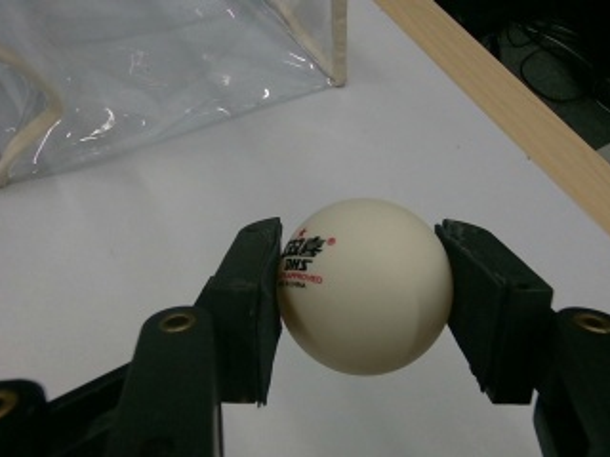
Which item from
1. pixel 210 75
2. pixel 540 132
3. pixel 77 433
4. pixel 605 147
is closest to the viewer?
pixel 77 433

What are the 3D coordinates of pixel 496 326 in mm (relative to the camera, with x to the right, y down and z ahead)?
(33, 17, 70)

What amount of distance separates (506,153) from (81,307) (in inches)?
11.91

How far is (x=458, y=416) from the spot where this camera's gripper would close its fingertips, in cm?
15.0

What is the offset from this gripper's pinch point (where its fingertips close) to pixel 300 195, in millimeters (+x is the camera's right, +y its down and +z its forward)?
(-18, -28, 156)

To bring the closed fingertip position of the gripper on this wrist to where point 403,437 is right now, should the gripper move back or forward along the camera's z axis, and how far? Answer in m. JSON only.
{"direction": "forward", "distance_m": 0.091}

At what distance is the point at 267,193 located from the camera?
0.27 metres

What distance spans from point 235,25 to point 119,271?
22.8 centimetres

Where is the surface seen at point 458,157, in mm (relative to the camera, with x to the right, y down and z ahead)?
(115, -53, 303)

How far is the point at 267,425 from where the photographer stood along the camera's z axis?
198mm

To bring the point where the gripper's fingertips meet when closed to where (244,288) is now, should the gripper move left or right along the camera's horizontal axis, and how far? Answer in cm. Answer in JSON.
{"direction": "left", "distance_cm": 2.5}

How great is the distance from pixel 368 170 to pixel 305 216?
0.06 metres

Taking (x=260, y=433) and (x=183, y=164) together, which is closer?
(x=260, y=433)

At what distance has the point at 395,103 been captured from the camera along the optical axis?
323mm

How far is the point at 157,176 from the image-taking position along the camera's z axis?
26.1 centimetres

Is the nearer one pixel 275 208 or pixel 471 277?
pixel 471 277

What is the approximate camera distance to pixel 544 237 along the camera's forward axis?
0.906ft

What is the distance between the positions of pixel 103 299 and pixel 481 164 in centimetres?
26.4

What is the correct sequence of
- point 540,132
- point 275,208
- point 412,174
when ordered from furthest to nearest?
1. point 540,132
2. point 412,174
3. point 275,208

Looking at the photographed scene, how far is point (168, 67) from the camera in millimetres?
310

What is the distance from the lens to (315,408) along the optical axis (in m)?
0.20

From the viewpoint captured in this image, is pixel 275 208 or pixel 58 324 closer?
pixel 58 324

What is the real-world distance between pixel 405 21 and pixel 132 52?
0.26 meters

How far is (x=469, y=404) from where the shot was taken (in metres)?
0.21

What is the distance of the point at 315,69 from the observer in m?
0.33

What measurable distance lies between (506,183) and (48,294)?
297 millimetres

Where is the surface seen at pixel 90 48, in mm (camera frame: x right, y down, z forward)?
(-156, -131, 308)
